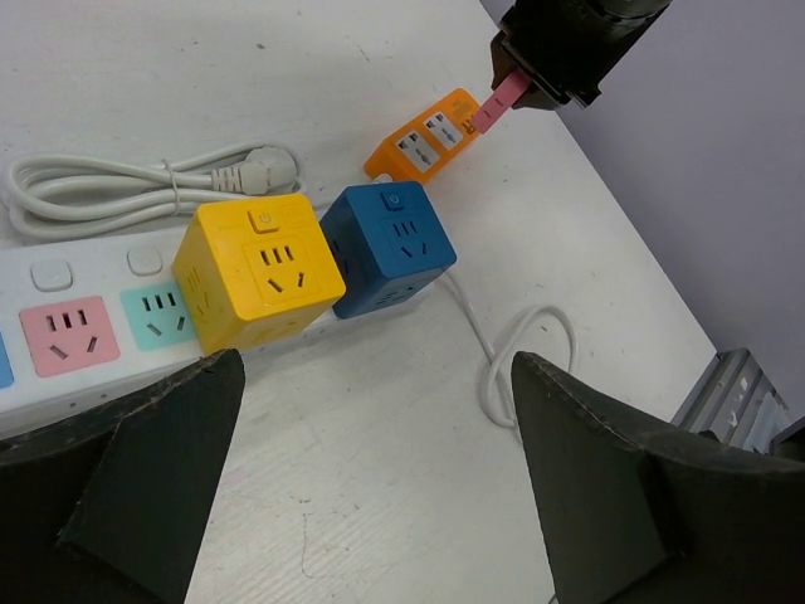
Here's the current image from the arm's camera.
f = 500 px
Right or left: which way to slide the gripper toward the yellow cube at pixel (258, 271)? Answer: Left, as far as I can tell.
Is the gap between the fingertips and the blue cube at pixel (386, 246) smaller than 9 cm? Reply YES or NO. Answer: NO
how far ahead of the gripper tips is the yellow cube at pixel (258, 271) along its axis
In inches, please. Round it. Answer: 3 in ahead.
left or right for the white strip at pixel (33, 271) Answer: The answer is left.
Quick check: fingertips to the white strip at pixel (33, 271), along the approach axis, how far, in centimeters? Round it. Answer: 7 cm in the pointing direction.
